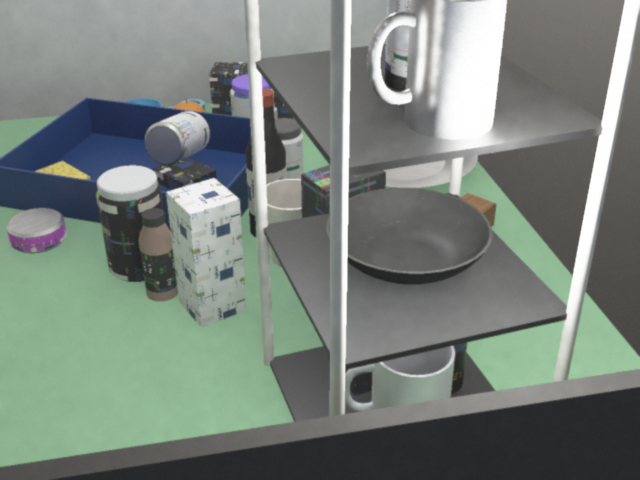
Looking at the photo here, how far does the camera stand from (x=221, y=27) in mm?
1827

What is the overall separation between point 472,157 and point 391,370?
711 mm

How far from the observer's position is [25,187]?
134.2cm

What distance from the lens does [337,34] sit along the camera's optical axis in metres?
0.566

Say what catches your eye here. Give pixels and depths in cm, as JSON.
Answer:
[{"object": "box", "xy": [207, 251], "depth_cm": 105.0}, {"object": "bowl", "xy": [413, 235], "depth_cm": 90.7}]

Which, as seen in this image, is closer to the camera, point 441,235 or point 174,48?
point 441,235

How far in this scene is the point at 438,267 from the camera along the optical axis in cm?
85.4

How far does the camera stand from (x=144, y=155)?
5.034 ft

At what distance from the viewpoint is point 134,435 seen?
937mm

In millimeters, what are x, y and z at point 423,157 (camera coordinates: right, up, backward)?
(81, 64, -648)

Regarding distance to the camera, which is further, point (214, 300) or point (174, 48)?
point (174, 48)

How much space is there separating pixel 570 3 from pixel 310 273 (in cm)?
432.6

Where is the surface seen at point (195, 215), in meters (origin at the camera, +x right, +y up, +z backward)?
(-0.152, 0.030, -1.015)

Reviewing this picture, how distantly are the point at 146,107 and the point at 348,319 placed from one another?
35.39 inches

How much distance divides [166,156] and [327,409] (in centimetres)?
61.0

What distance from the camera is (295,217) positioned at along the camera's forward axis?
3.809 ft

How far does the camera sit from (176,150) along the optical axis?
1.385 m

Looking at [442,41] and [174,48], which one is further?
[174,48]
